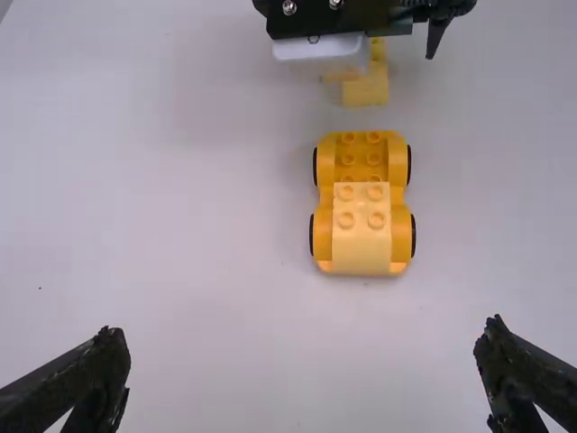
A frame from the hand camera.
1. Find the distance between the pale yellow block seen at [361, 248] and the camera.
Approximately 7.6 in.
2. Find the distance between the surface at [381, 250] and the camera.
Approximately 7.5 in.
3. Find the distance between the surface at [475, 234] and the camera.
Approximately 8.6 in.
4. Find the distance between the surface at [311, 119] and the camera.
Approximately 10.5 in.
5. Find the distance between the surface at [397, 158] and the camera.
Approximately 8.3 in.
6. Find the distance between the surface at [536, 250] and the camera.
Approximately 8.3 in.
